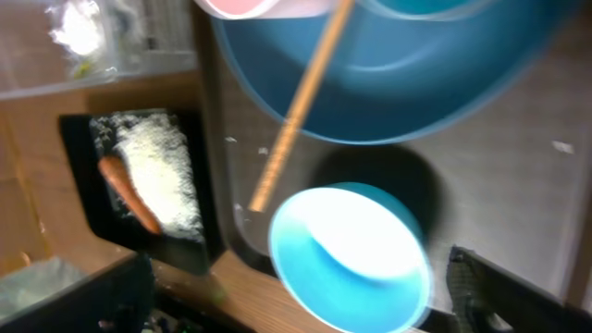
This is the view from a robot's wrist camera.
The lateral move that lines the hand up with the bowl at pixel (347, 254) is 4.7 centimetres right.
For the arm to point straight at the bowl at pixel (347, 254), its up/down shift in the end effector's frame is 11.0 centimetres down.
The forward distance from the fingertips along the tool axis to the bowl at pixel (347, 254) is 13.6 centimetres.
